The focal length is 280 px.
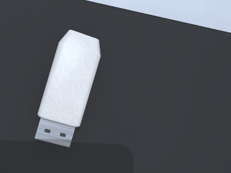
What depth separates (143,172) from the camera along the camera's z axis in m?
0.124

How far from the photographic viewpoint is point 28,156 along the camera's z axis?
0.373 ft

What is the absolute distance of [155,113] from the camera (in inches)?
4.92

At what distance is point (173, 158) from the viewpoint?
0.127 meters

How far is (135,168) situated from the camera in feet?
0.404

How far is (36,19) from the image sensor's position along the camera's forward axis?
4.51 inches

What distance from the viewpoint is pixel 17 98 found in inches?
4.44

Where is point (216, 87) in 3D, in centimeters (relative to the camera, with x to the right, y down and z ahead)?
(4.8, 0.1, 13.1)

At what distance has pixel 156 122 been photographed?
0.410 feet

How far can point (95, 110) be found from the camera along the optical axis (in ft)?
0.392
